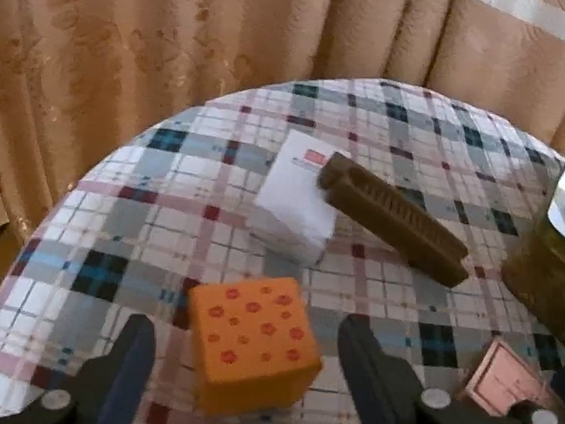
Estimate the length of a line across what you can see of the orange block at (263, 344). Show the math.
True size ~ 4.1 cm
Edges: (194, 352), (315, 339)
Size in the image = sqrt((315 - 194)**2 + (352 - 339)**2) = 122 px
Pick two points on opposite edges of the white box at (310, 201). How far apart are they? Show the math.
True size ~ 3.9 cm
Edges: (264, 181), (336, 212)
Size in the image = sqrt((336 - 264)**2 + (212 - 181)**2) = 78 px
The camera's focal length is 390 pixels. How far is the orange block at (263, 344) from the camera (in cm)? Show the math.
Distance = focal length * true size / size in the image = 390 * 4.1 / 122 = 13.1 cm
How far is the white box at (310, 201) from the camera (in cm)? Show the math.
Distance = focal length * true size / size in the image = 390 * 3.9 / 78 = 19.5 cm
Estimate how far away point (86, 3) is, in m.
0.418
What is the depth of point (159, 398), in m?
0.136
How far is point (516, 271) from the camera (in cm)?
19.4
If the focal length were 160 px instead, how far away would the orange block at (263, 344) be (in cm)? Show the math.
Distance = focal length * true size / size in the image = 160 * 4.1 / 122 = 5.4 cm
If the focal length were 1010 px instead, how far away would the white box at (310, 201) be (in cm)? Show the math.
Distance = focal length * true size / size in the image = 1010 * 3.9 / 78 = 50.5 cm
